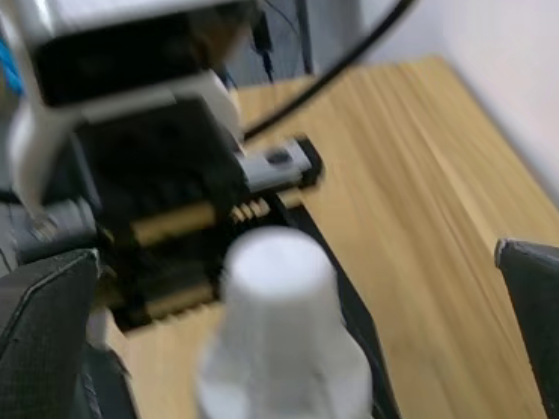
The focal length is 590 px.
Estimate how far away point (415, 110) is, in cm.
48.5
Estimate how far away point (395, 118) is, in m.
0.481
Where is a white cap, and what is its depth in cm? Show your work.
Position in the image: (285, 377)
Endpoints: (199, 374), (369, 374)
Span in the image = 369 − 199 = 170 px
Physical span ≈ 2.9 cm
Depth = focal length × physical span ÷ span in the image = 590 × 2.9 ÷ 170 = 10.1 cm
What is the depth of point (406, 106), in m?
0.494
